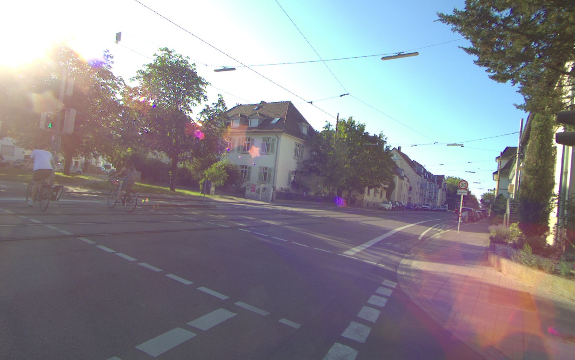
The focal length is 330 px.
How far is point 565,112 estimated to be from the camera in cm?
434

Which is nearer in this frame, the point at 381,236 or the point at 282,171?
the point at 381,236

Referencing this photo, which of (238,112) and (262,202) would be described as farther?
(238,112)

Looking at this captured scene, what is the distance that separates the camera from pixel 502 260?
7950mm

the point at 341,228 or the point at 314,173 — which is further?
the point at 314,173

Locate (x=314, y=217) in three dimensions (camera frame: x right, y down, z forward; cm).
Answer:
(161, 212, 1955)

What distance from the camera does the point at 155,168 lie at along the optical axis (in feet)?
146

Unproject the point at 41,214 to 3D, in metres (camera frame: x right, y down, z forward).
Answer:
(-6.67, 0.90, 8.80)

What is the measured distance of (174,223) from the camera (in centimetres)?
986

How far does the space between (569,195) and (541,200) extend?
1458 mm

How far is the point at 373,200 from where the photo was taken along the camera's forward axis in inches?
2347

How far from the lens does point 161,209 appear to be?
44.7ft

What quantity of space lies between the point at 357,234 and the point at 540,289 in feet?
23.4

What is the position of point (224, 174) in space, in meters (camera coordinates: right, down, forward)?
(-5.97, -0.49, 30.96)

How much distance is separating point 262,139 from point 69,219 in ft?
104

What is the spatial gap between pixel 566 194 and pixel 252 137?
3277cm

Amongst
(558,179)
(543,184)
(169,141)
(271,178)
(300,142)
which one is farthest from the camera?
(300,142)

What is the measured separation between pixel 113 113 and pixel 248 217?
11824 millimetres

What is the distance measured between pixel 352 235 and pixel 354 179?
3326cm

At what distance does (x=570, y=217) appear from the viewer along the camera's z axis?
9772mm

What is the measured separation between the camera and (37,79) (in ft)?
56.5

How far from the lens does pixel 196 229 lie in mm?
9186

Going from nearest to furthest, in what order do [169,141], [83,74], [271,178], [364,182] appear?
[83,74], [169,141], [271,178], [364,182]
